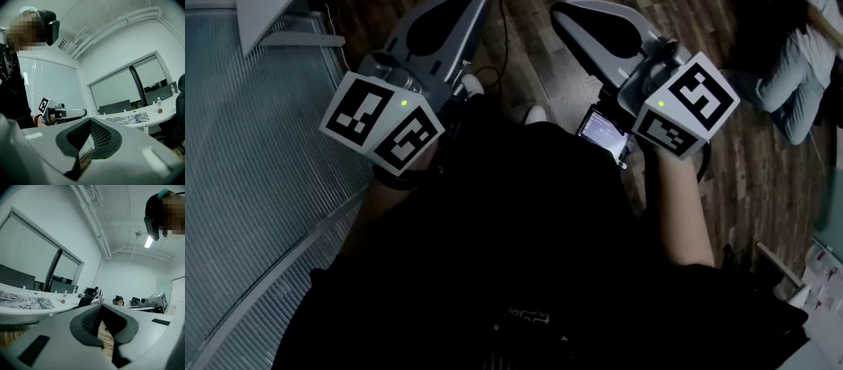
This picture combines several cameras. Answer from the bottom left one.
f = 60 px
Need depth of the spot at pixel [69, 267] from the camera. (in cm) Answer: 157.6
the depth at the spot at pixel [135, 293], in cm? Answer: 197.5
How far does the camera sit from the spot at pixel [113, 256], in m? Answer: 2.768
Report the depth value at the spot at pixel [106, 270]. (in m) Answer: 2.768
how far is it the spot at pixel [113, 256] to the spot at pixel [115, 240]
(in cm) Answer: 81.5
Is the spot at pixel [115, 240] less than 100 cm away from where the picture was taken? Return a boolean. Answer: False
